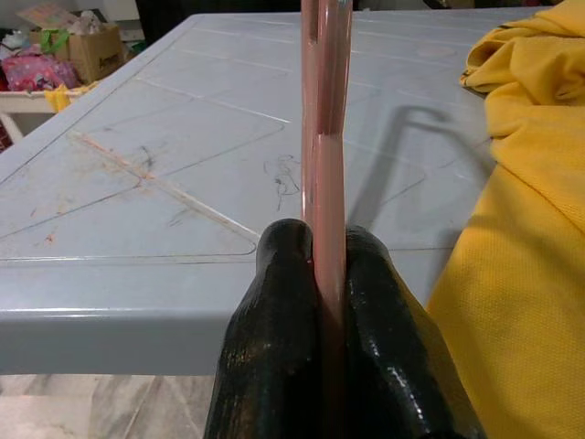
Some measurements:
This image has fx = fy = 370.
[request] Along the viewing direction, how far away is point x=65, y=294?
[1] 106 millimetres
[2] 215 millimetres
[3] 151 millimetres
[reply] 3
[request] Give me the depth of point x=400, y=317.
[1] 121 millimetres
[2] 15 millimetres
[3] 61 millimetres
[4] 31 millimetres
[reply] 3
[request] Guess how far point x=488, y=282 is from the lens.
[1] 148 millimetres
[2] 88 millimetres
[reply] 1
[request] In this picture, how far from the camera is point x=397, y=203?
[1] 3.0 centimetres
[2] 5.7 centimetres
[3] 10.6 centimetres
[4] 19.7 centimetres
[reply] 4
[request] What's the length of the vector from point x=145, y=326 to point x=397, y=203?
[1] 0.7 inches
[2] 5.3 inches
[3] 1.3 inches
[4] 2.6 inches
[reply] 2
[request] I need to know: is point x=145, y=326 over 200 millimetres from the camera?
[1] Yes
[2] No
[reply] 2
